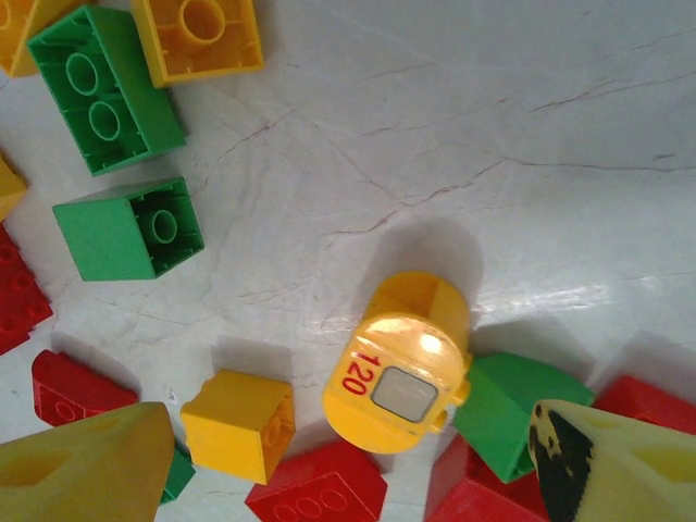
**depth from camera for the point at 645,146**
Maybe 12.0 cm.

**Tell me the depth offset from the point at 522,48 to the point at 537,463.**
-3.1 cm, approximately.

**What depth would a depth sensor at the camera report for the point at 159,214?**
The depth is 16.3 cm.

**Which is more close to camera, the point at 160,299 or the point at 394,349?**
Pretty sure it's the point at 394,349.

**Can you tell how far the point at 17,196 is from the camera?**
That's 20.0 cm.

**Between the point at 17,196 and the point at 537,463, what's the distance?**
Just about 23.6 cm.

